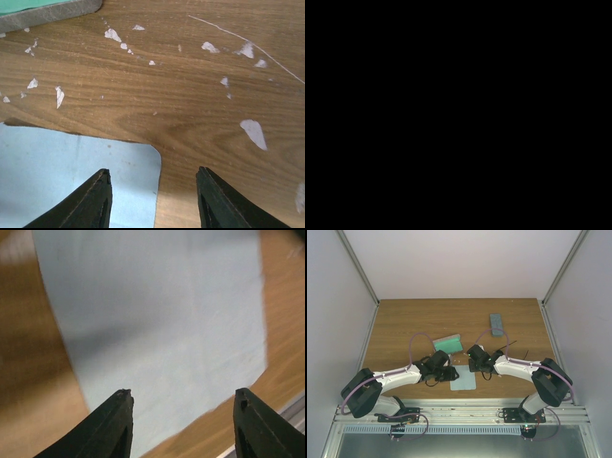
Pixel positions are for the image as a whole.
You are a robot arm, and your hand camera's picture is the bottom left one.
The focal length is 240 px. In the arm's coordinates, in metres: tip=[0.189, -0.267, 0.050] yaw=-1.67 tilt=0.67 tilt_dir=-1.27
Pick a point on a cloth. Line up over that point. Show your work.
Cloth: pixel (151, 290)
Where the gripper would land: (135, 369)
Error right in the image ≈ 0.012 m
Error up in the image ≈ 0.041 m
Image right, in the arm's axes = (cos(yaw), sin(yaw)) = (cos(-1.67), sin(-1.67)) = (-0.099, -0.995)
Image up, in the arm's axes = (-sin(yaw), cos(yaw)) = (0.995, -0.099)
Move = error right × image right + error up × image up = 0.012 × (-0.099, -0.995) + 0.041 × (0.995, -0.099) = (0.040, -0.016) m
Goal = tip + move = (0.189, -0.267) + (0.040, -0.016) = (0.229, -0.283) m
Distance to move = √(0.040² + (-0.016)²) = 0.043 m
Lined up already (within 0.02 m)? 0.043 ≥ 0.02, so no
